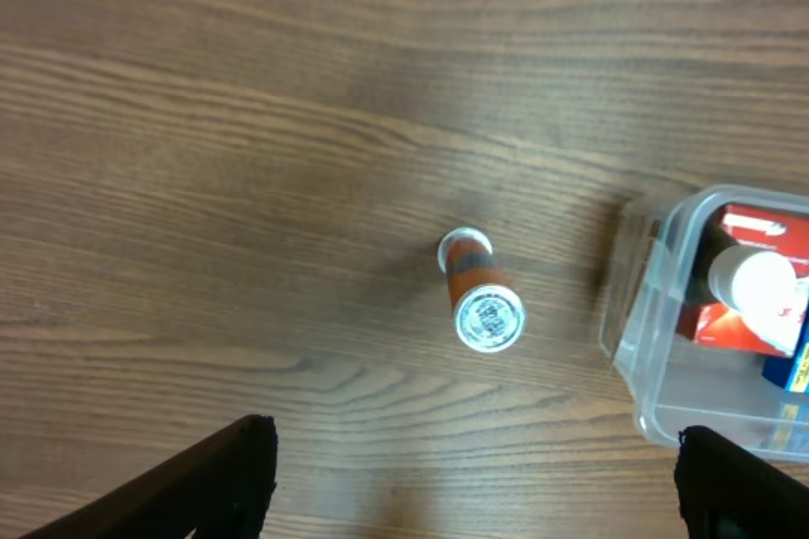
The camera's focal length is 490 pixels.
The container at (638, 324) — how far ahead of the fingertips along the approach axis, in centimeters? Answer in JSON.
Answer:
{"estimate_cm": 15.3}
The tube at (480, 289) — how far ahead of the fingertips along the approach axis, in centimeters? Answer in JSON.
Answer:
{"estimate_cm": 8.8}
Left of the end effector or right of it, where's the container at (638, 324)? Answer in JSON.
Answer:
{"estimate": "right"}
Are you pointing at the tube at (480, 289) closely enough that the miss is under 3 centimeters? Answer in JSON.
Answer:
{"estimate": true}
